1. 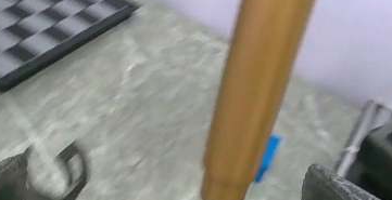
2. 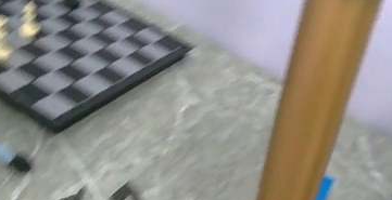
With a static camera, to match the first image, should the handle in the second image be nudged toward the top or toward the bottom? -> toward the top
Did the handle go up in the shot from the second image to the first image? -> yes
